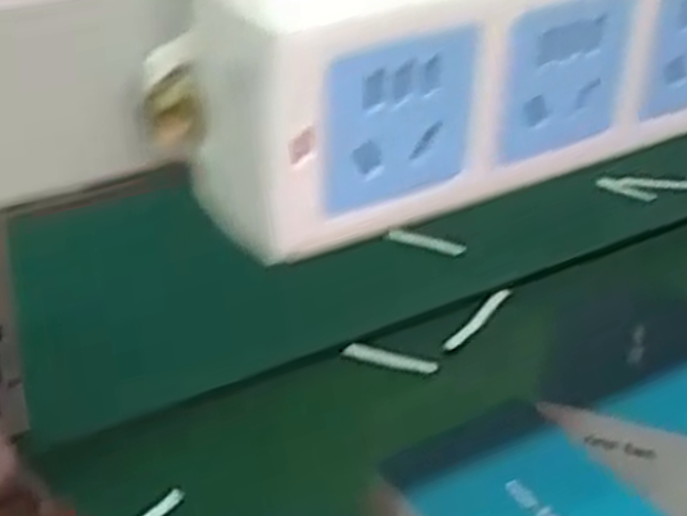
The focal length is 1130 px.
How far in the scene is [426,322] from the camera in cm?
113.2

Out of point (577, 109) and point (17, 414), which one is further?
point (17, 414)

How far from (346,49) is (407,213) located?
0.145ft

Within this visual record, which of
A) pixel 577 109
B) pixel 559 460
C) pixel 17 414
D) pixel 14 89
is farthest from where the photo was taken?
pixel 17 414

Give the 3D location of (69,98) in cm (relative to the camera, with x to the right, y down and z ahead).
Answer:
(-5.0, -2.9, 20.6)

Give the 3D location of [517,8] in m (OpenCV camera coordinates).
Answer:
(0.033, -0.048, 0.213)

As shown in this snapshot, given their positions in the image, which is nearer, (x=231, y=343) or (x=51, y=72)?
(x=51, y=72)

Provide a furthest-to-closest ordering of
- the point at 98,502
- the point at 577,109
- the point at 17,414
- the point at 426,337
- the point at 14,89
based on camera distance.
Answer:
1. the point at 98,502
2. the point at 426,337
3. the point at 17,414
4. the point at 577,109
5. the point at 14,89

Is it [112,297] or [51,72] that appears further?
[112,297]

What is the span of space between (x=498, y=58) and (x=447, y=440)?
1.550 feet

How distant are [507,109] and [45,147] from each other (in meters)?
0.09

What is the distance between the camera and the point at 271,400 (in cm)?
116.7

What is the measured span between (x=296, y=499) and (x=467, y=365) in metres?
0.24

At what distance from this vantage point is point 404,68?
0.677 feet

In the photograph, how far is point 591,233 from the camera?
4.488 ft

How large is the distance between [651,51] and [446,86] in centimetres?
5.7

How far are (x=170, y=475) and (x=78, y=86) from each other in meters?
1.05

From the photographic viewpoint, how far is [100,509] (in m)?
1.23

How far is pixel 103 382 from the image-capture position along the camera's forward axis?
120.9cm

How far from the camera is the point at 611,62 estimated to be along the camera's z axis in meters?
0.24

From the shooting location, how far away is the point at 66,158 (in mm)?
211

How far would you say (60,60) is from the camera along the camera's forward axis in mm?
202

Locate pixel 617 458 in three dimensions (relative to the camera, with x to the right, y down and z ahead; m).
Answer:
(0.165, 0.120, 0.681)
